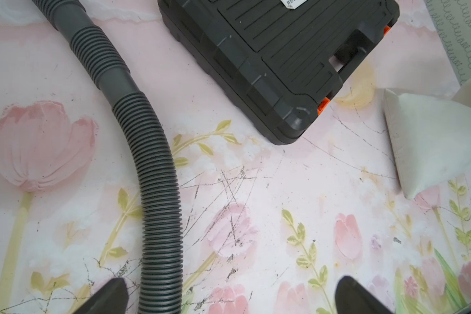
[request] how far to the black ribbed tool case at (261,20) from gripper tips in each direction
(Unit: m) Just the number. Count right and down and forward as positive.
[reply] 0.043, -0.109, 0.311
